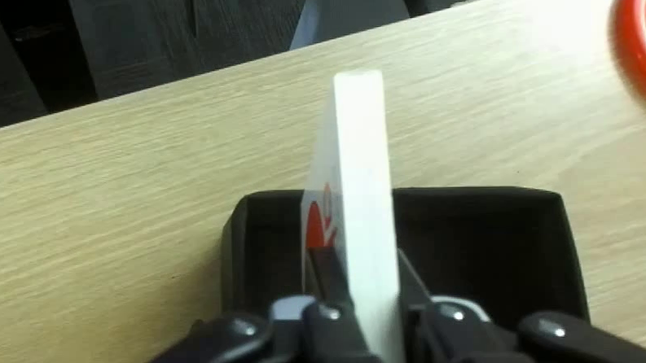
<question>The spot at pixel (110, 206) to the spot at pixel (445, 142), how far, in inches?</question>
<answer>roughly 8.0 in</answer>
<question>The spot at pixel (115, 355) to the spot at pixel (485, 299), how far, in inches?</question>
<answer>roughly 8.1 in</answer>
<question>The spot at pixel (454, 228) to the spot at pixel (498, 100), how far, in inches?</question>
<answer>roughly 3.7 in</answer>
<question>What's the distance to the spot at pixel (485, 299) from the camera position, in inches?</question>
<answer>About 13.6 in.</answer>
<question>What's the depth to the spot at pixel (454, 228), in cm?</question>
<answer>About 35.4 cm from the camera.</answer>
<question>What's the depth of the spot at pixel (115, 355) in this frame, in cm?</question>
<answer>I'd say 29.7 cm.</answer>
